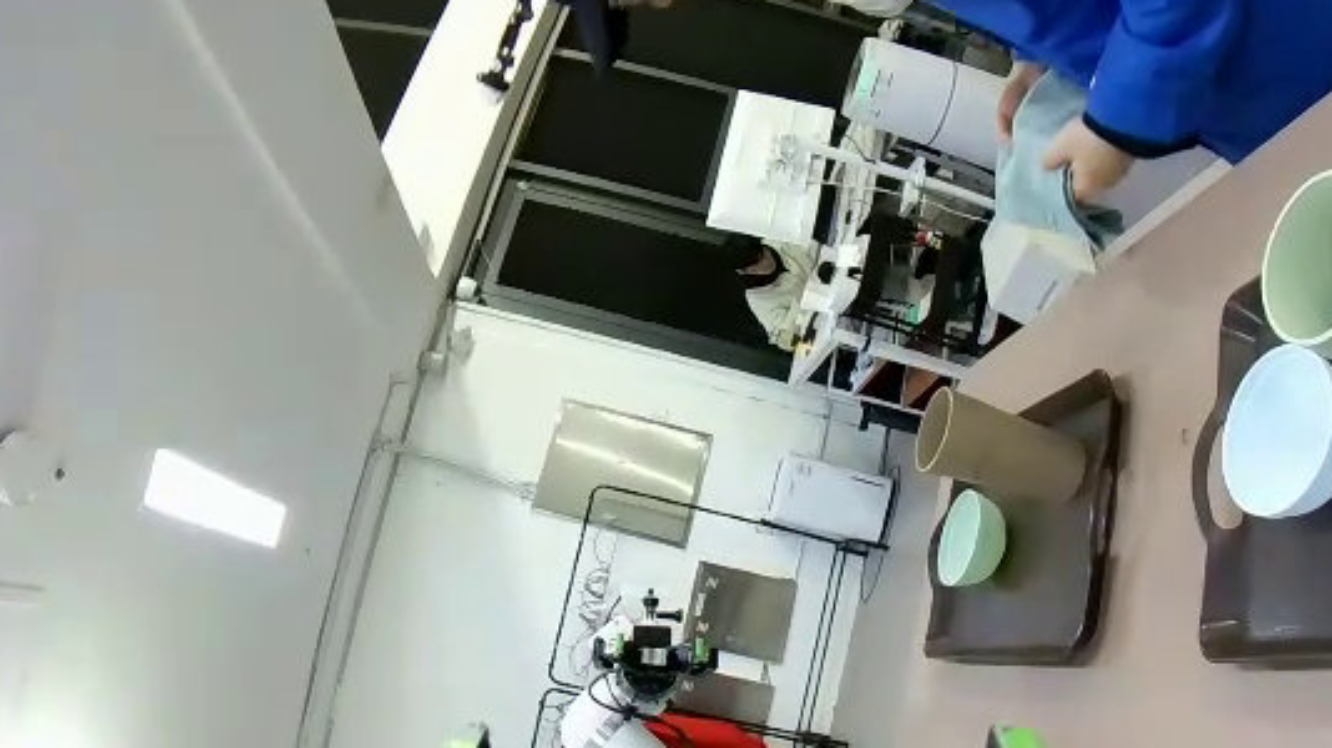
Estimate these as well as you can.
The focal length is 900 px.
Q: Judging by the image, how wide do you think the brown cup @ (969, 440) is? Tell me briefly.
A: Close to 0.075 m.
Q: What size is the brown cup @ (969, 440) along its longest edge? Tell me briefly.
A: Around 0.172 m long.
Q: For this image, determine the depth of the tray @ (1033, 614). Answer in a sentence.
A: Its depth is about 0.892 m.
Q: Between the bowl @ (1290, 445) and the brown cup @ (969, 440), which is further from where the shot was taken? Answer in a sentence.
A: The brown cup is further away.
